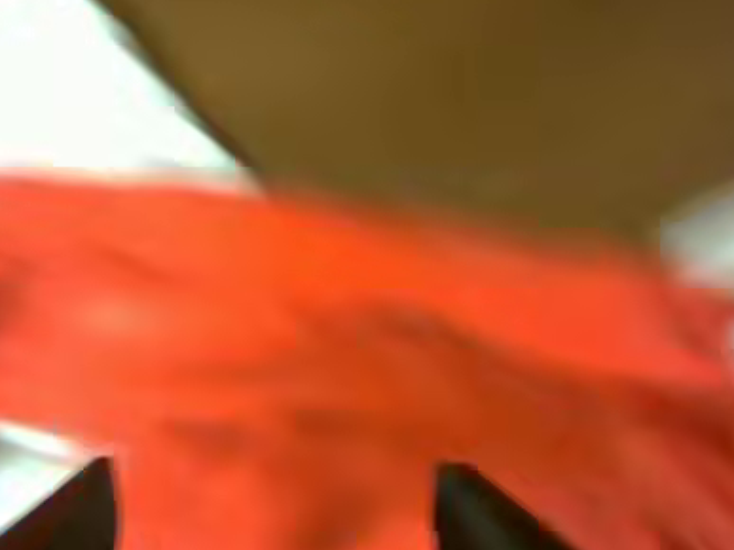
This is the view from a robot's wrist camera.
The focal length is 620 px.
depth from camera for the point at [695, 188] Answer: Around 21.4 cm.
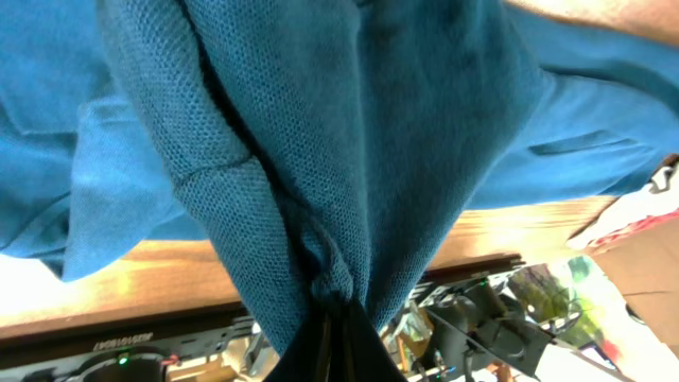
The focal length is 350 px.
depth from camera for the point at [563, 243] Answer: Around 69.7 cm.
